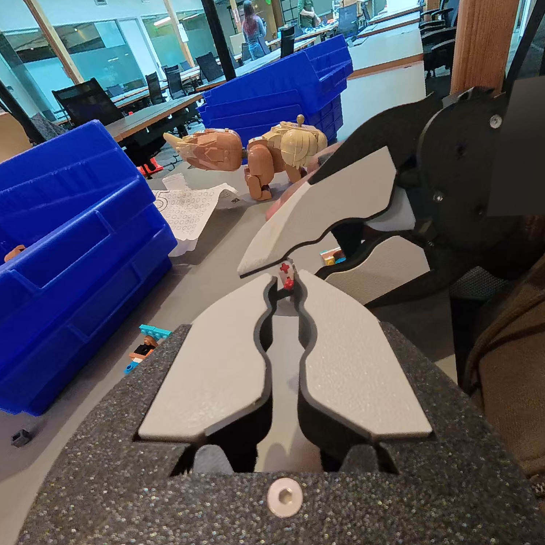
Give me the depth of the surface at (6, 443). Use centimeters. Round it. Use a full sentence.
The estimated depth of the surface at (6, 443) from the camera is 22 cm.

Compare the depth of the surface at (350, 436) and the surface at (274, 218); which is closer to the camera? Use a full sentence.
Of the surface at (274, 218) and the surface at (350, 436), the one nearer the lens is the surface at (350, 436).

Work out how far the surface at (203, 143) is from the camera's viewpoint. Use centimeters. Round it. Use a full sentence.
From the lens, the surface at (203, 143) is about 39 cm away.

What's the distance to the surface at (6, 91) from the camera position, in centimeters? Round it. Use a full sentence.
In this image, the depth of the surface at (6, 91) is roughly 66 cm.

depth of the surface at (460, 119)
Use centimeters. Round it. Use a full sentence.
The distance from the camera to the surface at (460, 119) is 14 cm.

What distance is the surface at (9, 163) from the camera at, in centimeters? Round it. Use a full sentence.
Along the camera's viewing axis, the surface at (9, 163) is 35 cm out.

